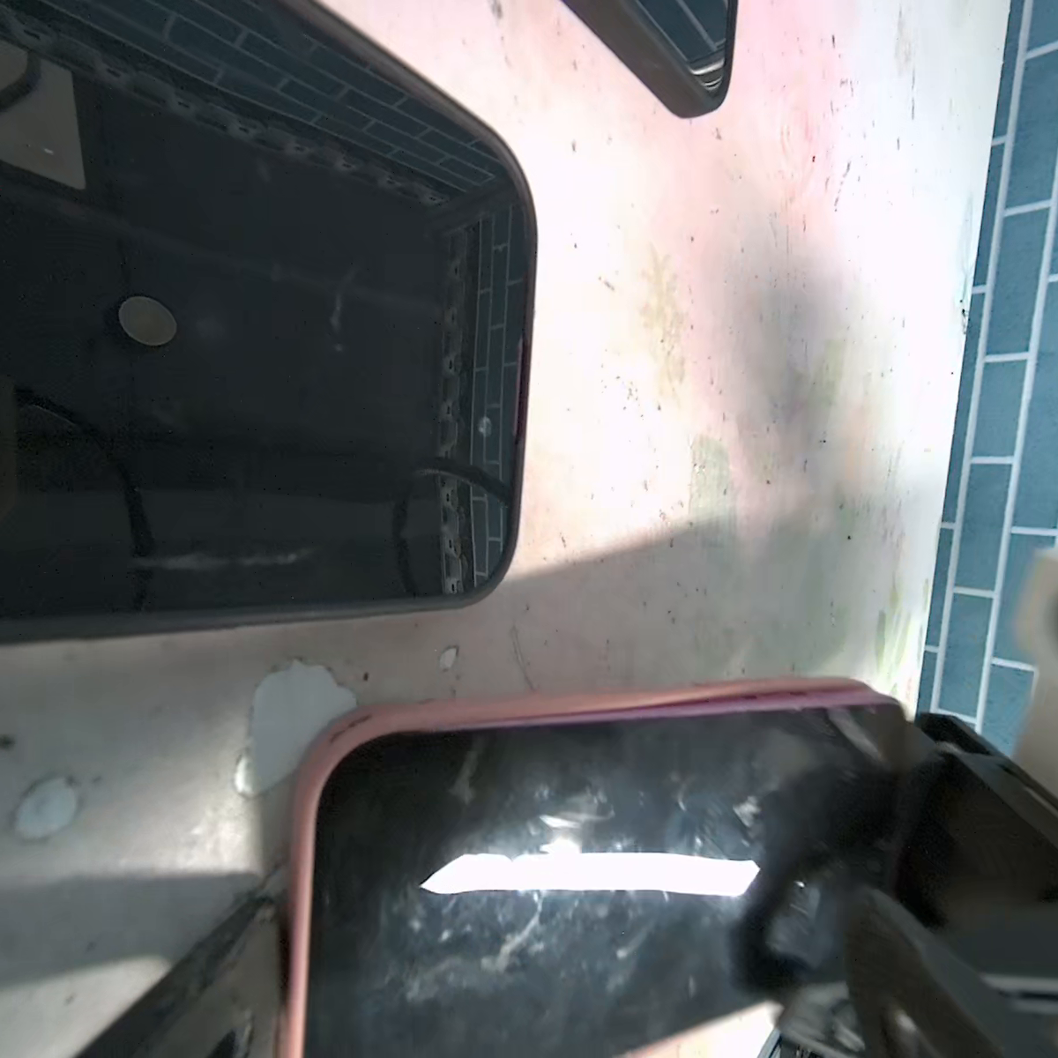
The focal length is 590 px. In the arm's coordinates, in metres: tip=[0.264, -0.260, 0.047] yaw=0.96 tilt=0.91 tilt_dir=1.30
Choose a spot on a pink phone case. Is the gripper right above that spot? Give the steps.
Pink phone case: at (420, 718)
Going straight down, the gripper lands at: (476, 874)
Gap right in the image ≈ -0.004 m
Gap up in the image ≈ 0.027 m
Image right, in the arm's axes = (cos(yaw), sin(yaw)) = (cos(0.96), sin(0.96)) = (0.574, 0.819)
Image up, in the arm's axes = (-sin(yaw), cos(yaw)) = (-0.819, 0.574)
Move = gap right · image right + gap up · image up = -0.004 · (0.574, 0.819) + 0.027 · (-0.819, 0.574) = (-0.024, 0.012) m
Target = tip + move = (0.264, -0.260) + (-0.024, 0.012) = (0.240, -0.248) m
Distance to move = √((-0.024)² + 0.012²) = 0.027 m
Lined up (within 0.02 m)? 0.027 ≥ 0.02, so no
